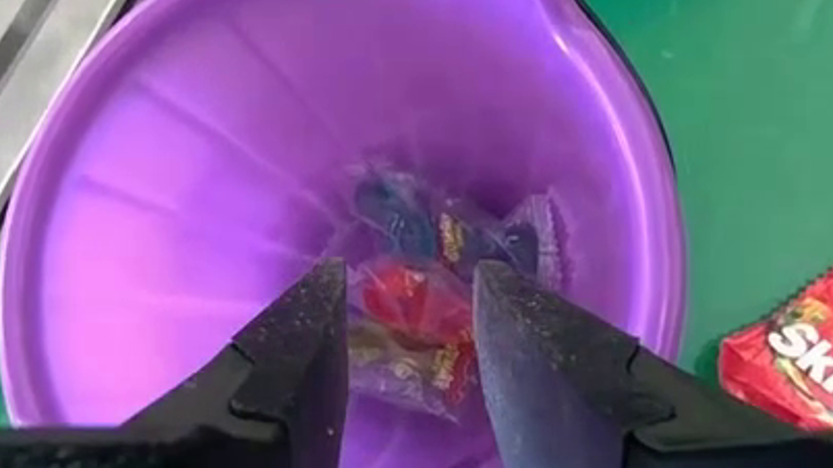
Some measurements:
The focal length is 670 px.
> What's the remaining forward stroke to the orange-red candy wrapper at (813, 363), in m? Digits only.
0.087
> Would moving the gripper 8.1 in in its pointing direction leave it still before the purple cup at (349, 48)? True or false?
false
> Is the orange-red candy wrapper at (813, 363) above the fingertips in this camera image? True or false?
false
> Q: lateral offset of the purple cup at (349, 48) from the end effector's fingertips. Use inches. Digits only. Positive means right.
-0.4
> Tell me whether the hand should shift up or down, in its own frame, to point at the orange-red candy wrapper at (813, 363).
down
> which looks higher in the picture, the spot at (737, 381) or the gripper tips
the gripper tips
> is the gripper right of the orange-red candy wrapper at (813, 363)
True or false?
false
